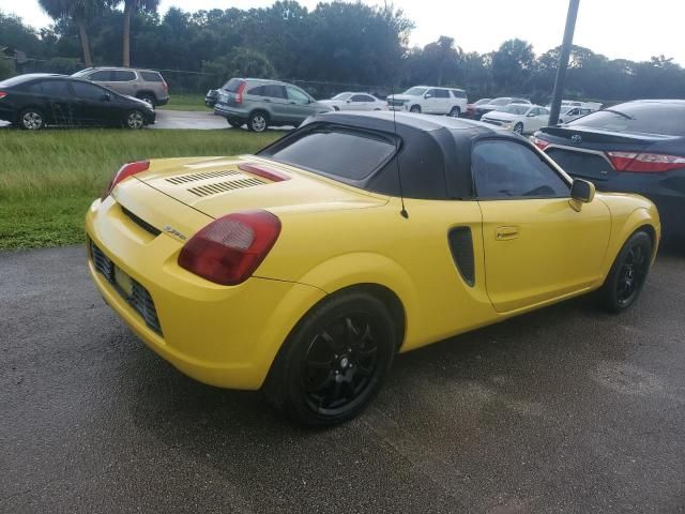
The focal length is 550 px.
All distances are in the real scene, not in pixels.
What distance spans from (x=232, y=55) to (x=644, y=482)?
38.5m

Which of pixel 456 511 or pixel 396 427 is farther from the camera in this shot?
pixel 396 427

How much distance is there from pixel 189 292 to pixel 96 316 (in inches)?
69.1

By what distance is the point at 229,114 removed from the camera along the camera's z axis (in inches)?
717

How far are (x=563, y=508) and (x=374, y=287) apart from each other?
1.20m

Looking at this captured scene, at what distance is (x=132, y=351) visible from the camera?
10.5 ft

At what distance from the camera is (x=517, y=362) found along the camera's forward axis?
11.3ft

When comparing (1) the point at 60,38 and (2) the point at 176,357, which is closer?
(2) the point at 176,357

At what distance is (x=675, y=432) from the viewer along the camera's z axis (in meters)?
2.83

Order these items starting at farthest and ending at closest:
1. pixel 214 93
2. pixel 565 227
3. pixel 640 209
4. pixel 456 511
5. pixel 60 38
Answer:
pixel 60 38 → pixel 214 93 → pixel 640 209 → pixel 565 227 → pixel 456 511

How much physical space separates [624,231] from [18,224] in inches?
215

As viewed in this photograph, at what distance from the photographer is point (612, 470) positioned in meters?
2.49

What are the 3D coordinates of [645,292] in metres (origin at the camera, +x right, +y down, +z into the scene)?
(2.70, 0.32, 4.93)

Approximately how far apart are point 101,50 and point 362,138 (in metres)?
55.7

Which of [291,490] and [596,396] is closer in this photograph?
[291,490]

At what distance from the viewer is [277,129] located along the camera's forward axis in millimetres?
20406

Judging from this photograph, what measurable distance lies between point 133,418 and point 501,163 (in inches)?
96.9

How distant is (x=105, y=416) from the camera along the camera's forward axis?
2.60 m

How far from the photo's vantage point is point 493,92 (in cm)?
5759

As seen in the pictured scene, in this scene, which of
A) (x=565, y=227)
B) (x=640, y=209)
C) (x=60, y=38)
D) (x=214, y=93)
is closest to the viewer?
(x=565, y=227)

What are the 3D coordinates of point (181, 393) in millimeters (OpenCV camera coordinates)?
(-821, 695, 2826)

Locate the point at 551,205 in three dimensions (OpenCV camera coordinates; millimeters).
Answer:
(1309, -325, 3471)

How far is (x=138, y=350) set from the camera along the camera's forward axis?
3.22 metres
